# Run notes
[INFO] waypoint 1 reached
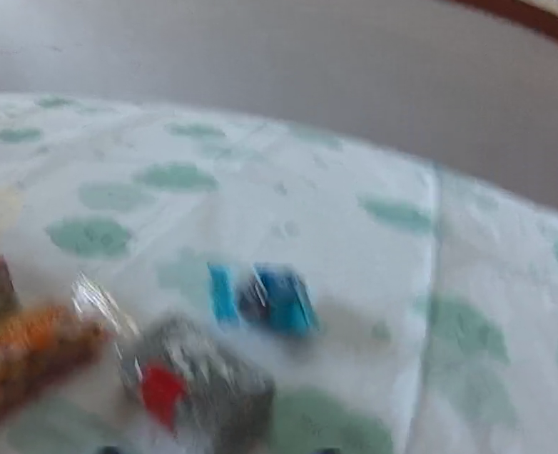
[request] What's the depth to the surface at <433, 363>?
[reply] Approximately 20.8 centimeters.
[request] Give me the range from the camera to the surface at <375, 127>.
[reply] Approximately 110.1 centimeters.
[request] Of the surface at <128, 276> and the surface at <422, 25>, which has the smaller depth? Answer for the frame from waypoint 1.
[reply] The surface at <128, 276>.
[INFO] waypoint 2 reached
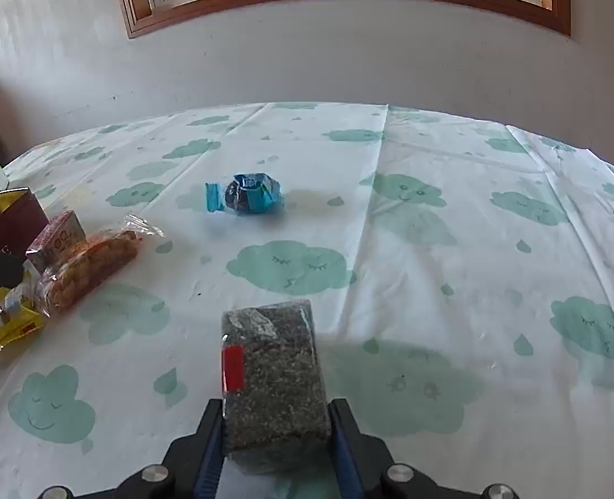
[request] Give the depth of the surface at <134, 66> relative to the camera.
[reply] Approximately 116.1 centimeters.
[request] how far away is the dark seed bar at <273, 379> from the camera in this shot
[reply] Approximately 10.5 centimeters.
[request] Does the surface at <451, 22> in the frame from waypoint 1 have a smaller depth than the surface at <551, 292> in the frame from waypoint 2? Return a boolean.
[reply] False
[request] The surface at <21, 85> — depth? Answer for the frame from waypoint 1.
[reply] Approximately 141.3 centimeters.
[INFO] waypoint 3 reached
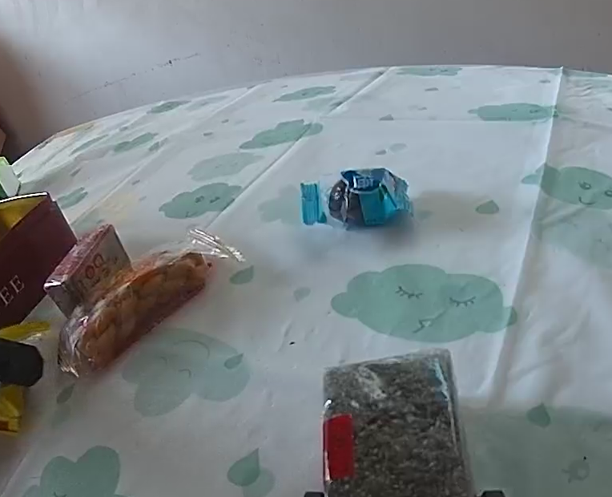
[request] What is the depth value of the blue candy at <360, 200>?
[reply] Approximately 23.1 centimeters.
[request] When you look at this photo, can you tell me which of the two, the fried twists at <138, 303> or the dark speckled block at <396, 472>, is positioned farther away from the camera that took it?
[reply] The fried twists.
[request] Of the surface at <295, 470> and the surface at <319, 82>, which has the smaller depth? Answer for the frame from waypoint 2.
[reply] The surface at <295, 470>.
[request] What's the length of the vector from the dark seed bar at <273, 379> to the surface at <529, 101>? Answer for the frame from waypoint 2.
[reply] Approximately 118.7 centimeters.
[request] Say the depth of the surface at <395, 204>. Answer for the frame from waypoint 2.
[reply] Approximately 23.8 centimeters.
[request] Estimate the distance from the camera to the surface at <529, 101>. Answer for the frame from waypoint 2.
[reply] Approximately 86.4 centimeters.
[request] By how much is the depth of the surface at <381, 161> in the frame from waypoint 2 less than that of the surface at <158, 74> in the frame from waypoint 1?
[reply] 93.9 centimeters.
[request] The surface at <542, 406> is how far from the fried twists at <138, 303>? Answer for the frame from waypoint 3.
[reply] Approximately 17.4 centimeters.
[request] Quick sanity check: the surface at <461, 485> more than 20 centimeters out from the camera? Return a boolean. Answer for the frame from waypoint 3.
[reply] False
